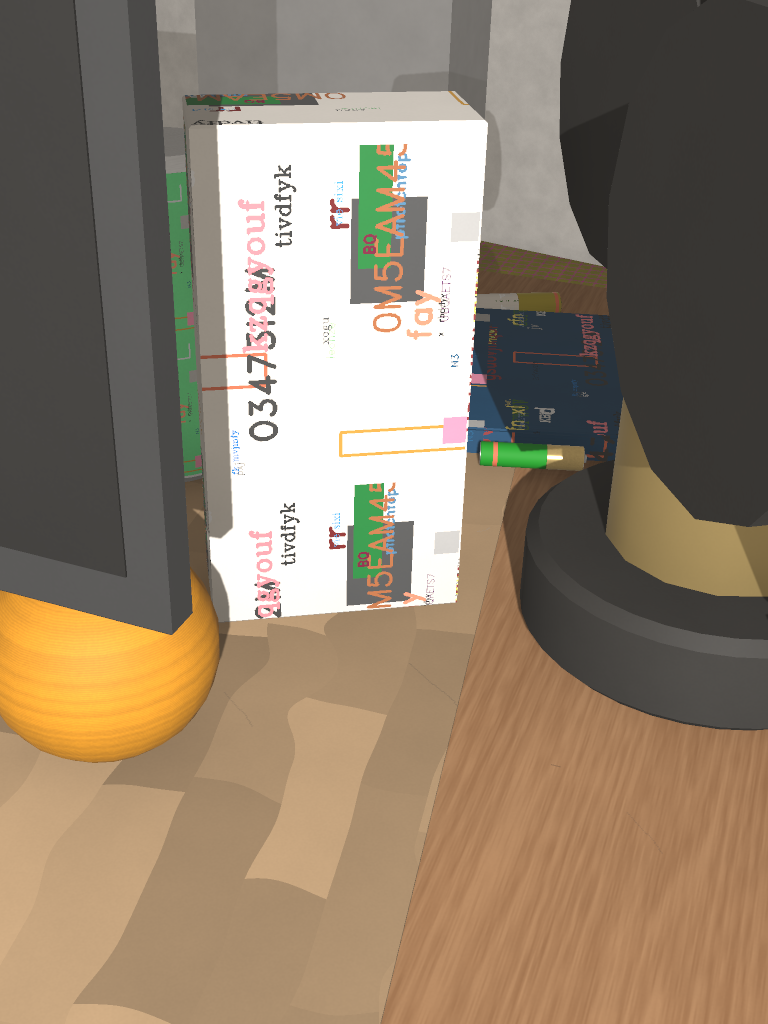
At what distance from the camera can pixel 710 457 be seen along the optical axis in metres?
0.247

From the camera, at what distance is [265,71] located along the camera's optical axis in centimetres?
244.7

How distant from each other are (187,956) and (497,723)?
127mm

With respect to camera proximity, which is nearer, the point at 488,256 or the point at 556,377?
the point at 556,377

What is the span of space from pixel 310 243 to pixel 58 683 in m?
0.146

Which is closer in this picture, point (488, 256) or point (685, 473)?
point (685, 473)

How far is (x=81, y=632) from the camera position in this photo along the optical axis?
0.342 meters

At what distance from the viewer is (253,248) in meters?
0.376

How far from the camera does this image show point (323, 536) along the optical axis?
1.413 ft

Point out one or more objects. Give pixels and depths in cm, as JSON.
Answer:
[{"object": "box", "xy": [333, 343], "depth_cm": 39.6}]

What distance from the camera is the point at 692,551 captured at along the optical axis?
0.400m

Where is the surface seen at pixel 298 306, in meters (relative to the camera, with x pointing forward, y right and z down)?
(0.388, -0.026, -0.062)

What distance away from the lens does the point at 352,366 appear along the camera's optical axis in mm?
401

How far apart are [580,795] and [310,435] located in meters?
0.140

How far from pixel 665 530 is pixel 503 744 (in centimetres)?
8.4

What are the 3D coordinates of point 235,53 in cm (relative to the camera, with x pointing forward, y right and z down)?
(245.0, -28.5, -88.1)

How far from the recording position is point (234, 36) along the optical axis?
2434mm

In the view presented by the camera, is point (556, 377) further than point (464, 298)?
Yes
